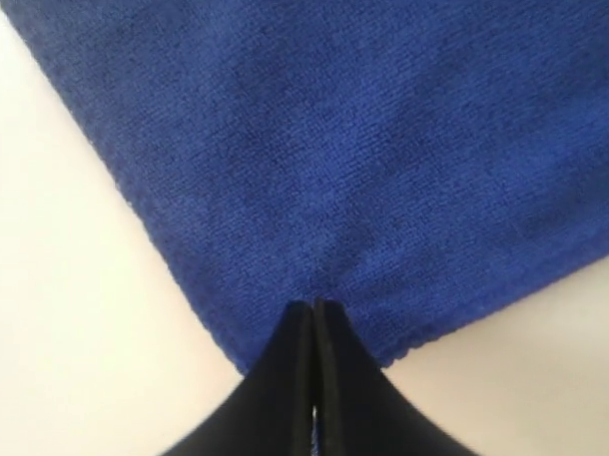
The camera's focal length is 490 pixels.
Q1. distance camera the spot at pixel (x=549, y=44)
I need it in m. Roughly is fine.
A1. It's 0.14 m away.

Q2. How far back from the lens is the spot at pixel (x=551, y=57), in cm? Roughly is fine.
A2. It's roughly 14 cm from the lens.

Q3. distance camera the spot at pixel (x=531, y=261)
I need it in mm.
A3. It's about 155 mm away.

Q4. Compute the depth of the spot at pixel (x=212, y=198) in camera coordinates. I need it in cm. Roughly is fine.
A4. Its depth is about 15 cm.

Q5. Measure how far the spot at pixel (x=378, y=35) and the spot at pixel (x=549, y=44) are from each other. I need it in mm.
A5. The distance is about 51 mm.

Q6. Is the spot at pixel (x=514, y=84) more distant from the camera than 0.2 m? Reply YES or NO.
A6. NO

